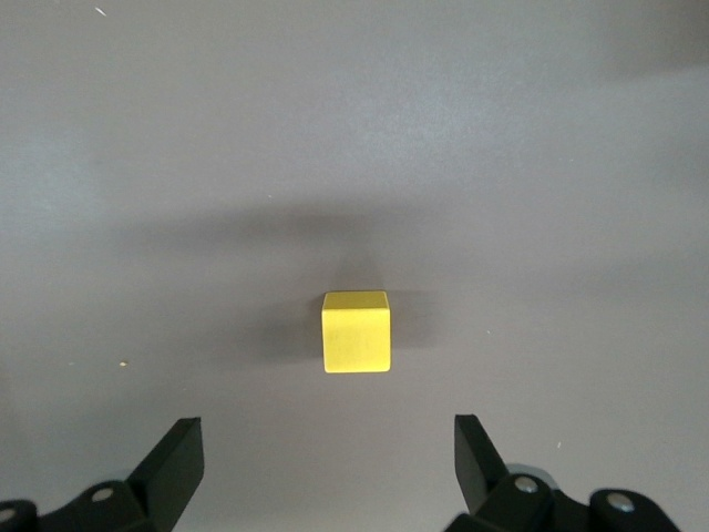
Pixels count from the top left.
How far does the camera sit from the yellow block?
That's 30 centimeters.
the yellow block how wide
5 centimeters or so.
